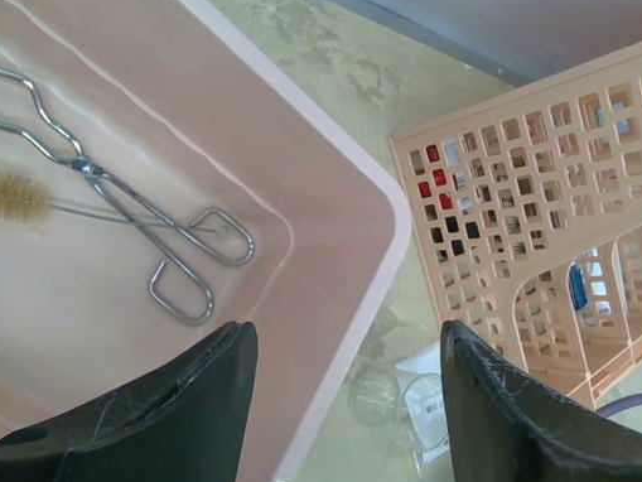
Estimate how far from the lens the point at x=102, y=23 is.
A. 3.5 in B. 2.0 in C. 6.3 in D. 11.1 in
D

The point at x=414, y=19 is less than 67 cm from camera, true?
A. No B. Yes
B

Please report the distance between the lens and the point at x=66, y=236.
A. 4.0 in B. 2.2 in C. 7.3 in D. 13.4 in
D

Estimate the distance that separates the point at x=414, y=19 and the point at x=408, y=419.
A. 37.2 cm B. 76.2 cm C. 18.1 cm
A

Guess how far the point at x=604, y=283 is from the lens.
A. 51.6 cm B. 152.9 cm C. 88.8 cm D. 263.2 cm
A

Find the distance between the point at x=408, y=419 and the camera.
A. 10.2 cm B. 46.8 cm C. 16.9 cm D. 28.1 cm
B

